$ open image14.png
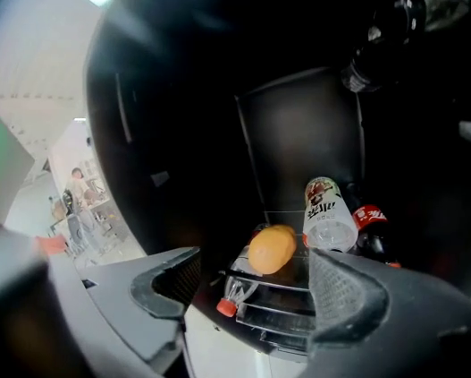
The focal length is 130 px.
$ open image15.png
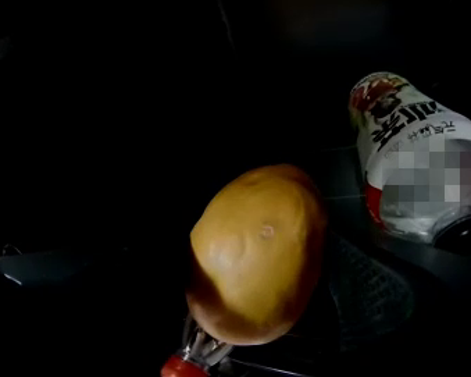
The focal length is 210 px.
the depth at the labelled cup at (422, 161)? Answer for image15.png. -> It's 8.4 centimetres away.
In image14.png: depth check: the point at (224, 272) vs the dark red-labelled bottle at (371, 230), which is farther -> The point at (224, 272), it's more distant.
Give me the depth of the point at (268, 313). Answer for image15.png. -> Roughly 8.4 centimetres.
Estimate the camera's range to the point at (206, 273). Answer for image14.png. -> 23.7 centimetres.
